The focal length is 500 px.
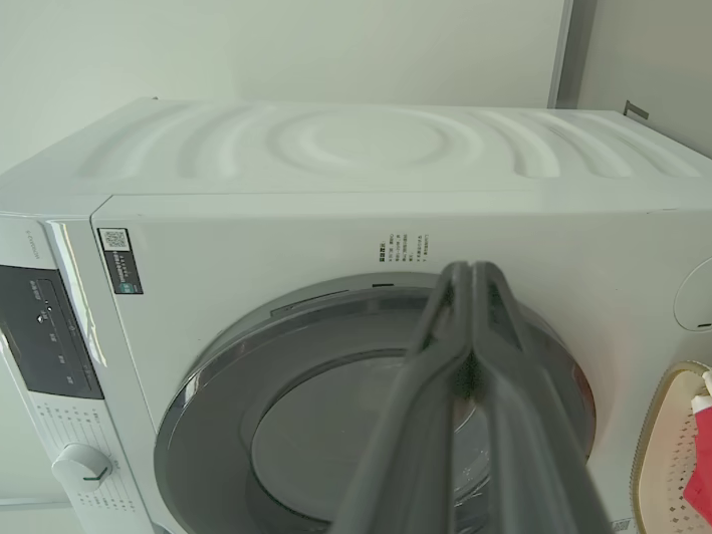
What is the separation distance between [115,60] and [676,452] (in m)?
1.102

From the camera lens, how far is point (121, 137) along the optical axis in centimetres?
64.6

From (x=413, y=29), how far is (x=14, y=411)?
1272 millimetres

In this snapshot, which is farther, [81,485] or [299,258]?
[81,485]

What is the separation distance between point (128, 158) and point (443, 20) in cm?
62.2

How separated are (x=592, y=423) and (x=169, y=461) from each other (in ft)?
1.422

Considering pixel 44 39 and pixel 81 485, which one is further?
pixel 44 39

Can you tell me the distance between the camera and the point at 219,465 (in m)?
0.534

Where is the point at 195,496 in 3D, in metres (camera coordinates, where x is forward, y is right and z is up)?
(0.537, -0.160, -0.232)

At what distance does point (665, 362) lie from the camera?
0.502 meters

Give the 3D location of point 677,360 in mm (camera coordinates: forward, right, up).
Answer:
(500, 358, -106)

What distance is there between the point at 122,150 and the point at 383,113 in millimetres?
344

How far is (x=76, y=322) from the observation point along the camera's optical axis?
49.1 cm

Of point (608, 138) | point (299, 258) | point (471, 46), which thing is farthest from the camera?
point (471, 46)

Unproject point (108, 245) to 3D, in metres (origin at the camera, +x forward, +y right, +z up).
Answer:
(0.452, -0.201, 0.019)

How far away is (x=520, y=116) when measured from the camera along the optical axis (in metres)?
0.748

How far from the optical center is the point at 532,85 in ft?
3.114

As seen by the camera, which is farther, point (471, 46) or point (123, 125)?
point (471, 46)

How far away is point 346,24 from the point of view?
0.927m

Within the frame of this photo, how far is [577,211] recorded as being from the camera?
17.13 inches

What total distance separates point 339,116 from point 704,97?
531 mm

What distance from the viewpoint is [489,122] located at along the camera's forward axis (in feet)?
2.370

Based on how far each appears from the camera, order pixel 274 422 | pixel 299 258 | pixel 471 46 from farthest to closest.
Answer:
pixel 471 46 → pixel 274 422 → pixel 299 258
